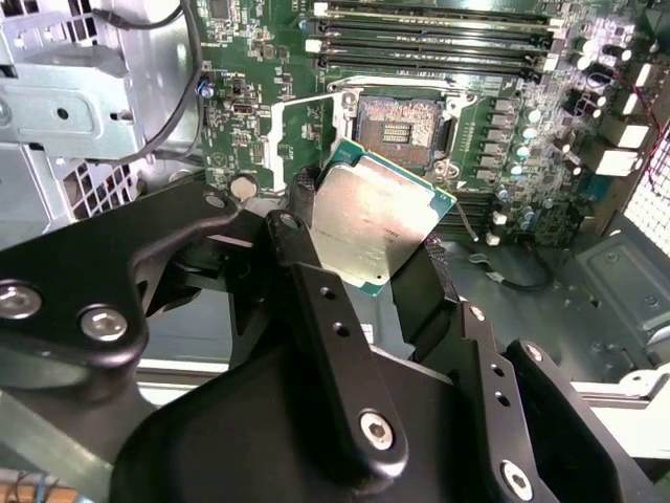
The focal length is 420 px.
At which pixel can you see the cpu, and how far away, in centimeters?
[377,214], 14.4 centimeters

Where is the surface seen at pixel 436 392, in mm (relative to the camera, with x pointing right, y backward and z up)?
(22, -88, -31)

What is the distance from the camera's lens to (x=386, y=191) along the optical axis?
0.139 m

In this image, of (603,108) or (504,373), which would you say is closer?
(504,373)

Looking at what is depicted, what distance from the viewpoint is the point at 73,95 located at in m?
0.210

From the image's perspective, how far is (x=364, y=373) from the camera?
7.2 centimetres

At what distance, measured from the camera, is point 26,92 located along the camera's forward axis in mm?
210

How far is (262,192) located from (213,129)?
0.060 m

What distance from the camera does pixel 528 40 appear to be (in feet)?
0.848

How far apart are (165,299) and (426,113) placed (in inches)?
9.53

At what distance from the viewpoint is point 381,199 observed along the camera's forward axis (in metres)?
0.141

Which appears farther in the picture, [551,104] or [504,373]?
[551,104]

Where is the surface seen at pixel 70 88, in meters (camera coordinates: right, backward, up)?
(-0.134, -0.208, 0.082)

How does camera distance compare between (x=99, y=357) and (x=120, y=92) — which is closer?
(x=99, y=357)

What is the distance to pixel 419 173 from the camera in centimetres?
31.7

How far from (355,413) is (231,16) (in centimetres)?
27.0

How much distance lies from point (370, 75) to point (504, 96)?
3.70 inches

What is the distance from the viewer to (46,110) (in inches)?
8.45
